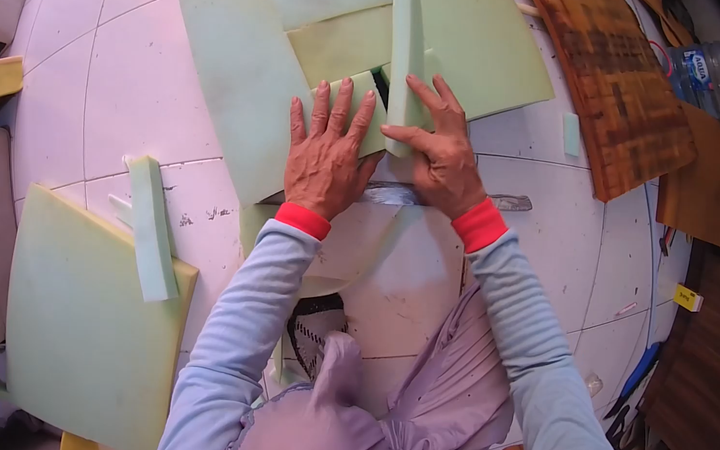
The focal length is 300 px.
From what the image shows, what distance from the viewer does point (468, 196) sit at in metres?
0.33

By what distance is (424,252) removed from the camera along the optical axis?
530 millimetres

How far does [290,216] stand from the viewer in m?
0.35

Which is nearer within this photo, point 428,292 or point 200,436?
point 200,436

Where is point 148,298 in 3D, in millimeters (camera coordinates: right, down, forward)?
(-365, 123, 412)

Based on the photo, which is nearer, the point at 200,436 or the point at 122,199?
the point at 200,436

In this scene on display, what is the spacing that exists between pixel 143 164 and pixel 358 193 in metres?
0.39

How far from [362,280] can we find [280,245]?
22.7cm

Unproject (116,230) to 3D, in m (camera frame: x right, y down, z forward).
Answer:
(-0.478, 0.001, 0.446)

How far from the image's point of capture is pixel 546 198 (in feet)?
1.74

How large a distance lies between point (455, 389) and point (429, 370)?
70 millimetres

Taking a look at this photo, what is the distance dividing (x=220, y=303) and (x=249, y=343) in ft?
0.19

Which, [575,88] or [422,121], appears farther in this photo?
[575,88]

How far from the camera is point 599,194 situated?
0.51 meters

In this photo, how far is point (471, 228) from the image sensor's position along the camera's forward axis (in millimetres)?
337

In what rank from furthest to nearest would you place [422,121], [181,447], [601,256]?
[601,256], [422,121], [181,447]

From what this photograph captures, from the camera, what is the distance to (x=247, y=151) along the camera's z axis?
370 millimetres

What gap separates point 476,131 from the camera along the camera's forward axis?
0.50 m

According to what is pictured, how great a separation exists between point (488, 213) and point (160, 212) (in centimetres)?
51.3

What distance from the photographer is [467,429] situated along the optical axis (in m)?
0.35

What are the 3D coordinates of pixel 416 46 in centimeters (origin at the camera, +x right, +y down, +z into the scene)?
(7.2, -21.5, 30.9)

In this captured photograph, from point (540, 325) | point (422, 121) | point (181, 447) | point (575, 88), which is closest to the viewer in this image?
point (181, 447)

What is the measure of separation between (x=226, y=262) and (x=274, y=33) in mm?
401
